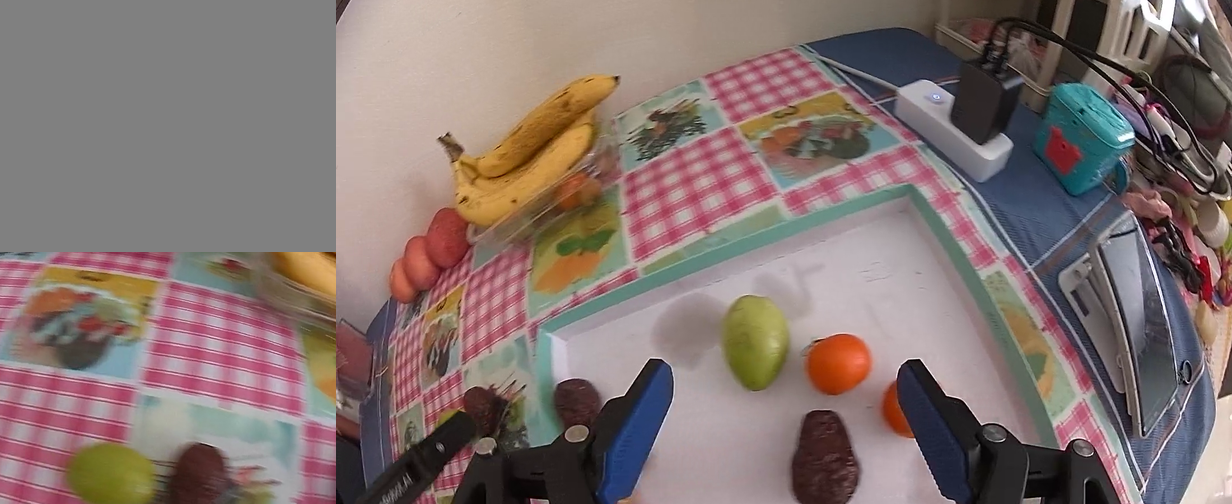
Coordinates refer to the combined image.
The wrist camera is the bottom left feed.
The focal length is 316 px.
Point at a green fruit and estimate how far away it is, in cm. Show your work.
Position in the image: (112, 482)
Endpoints: (66, 476), (157, 476)
Apparent size = 157 - 66 = 91 px
Physical size ≈ 5.1 cm
Distance from the camera = focal length · physical size / apparent size = 316 · 5.1 / 91 = 17.7 cm
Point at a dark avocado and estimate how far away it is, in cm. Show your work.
Position in the image: (197, 488)
Endpoints: (169, 472), (222, 494)
Apparent size = √((222 - 169)² + (494 - 472)²) = 57 px
Physical size ≈ 3.3 cm
Distance from the camera = focal length · physical size / apparent size = 316 · 3.3 / 57 = 18.3 cm
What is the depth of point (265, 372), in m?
0.24
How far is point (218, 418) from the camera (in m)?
0.22
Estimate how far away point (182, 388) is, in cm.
22.2
